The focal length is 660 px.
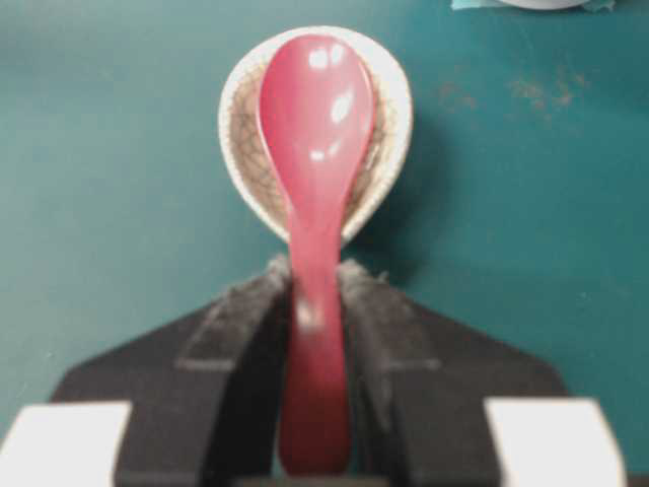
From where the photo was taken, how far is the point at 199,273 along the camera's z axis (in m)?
0.23

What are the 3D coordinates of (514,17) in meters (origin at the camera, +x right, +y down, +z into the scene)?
(0.082, -0.100, 0.279)

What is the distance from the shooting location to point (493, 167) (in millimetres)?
241

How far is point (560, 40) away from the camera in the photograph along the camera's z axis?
27.0 centimetres

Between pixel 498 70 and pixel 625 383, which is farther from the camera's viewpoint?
pixel 498 70

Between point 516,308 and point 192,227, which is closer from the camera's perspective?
point 516,308

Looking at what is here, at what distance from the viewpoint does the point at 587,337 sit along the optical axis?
205mm

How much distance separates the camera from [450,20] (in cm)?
28.1

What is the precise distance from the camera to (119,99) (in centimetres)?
27.4

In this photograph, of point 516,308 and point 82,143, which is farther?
point 82,143

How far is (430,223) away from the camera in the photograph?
0.23 meters

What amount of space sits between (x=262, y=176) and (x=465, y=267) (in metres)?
0.08

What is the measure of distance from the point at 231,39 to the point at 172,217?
0.09m

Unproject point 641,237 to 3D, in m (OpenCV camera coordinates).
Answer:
(0.108, -0.005, 0.221)

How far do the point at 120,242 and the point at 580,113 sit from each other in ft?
0.59

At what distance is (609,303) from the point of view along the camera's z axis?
0.690 ft

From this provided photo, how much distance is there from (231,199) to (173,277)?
0.04m

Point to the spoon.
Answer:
[316, 172]
